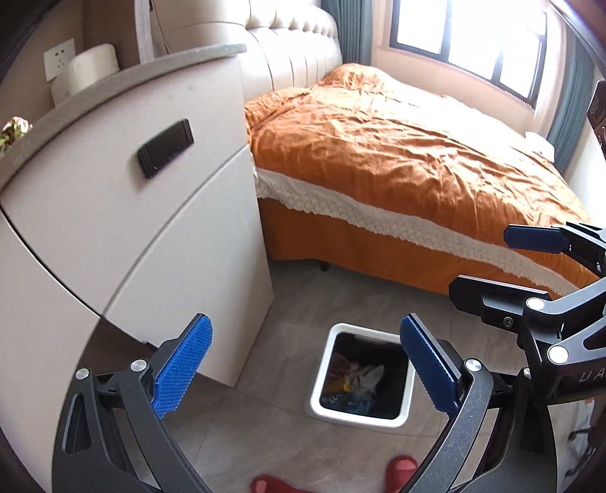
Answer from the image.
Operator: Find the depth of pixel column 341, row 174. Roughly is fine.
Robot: Somewhere near 52 cm.
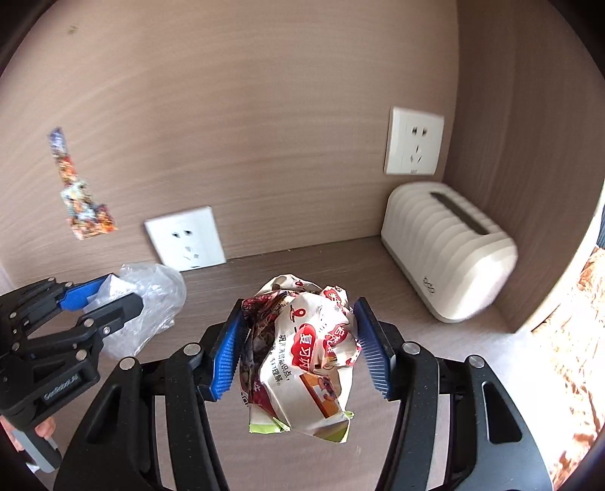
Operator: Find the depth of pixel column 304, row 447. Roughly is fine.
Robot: Somewhere near 13 cm.
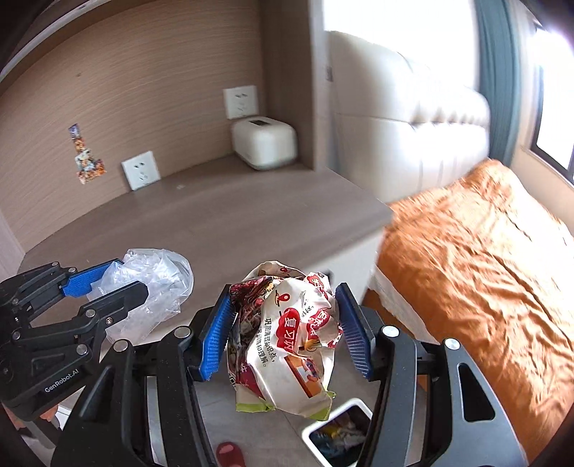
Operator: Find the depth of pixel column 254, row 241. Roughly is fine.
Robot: Somewhere near 31 cm.
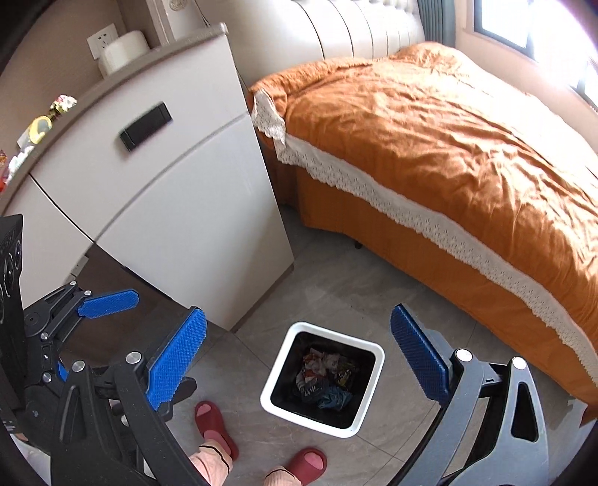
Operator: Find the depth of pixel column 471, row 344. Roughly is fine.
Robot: Somewhere near 59 cm.
